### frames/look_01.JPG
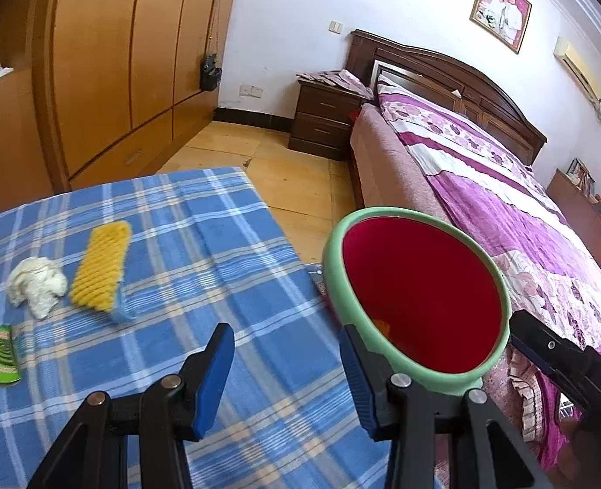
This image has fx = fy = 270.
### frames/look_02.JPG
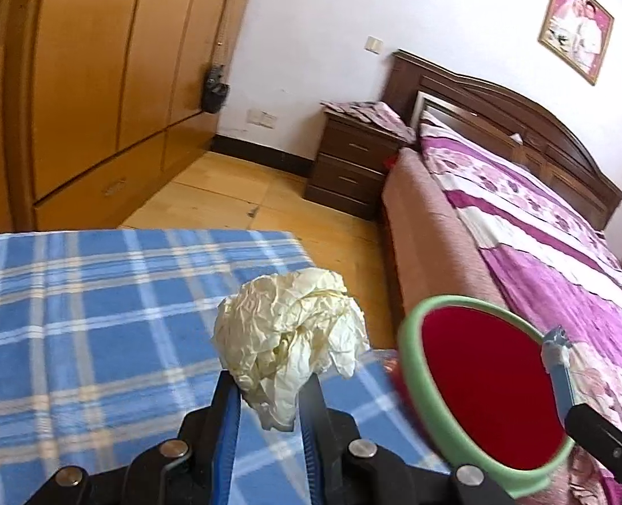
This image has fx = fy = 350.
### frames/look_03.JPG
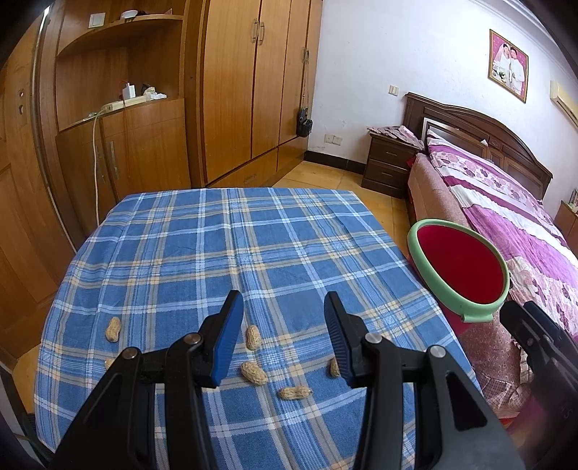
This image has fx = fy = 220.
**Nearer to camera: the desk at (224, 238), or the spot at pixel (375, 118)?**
desk at (224, 238)

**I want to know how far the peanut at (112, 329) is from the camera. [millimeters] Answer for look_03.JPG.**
180

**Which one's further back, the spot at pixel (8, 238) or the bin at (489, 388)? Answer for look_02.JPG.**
bin at (489, 388)

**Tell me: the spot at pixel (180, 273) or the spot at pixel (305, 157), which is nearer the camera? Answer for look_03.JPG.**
spot at pixel (180, 273)

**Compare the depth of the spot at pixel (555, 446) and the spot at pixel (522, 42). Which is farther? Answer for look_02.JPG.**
spot at pixel (522, 42)

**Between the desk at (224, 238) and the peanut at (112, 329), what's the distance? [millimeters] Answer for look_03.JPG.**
218

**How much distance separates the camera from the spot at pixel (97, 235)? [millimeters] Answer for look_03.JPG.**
300

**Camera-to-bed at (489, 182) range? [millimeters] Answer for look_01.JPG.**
974

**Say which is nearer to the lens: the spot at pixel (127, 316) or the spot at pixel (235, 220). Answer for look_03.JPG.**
spot at pixel (127, 316)

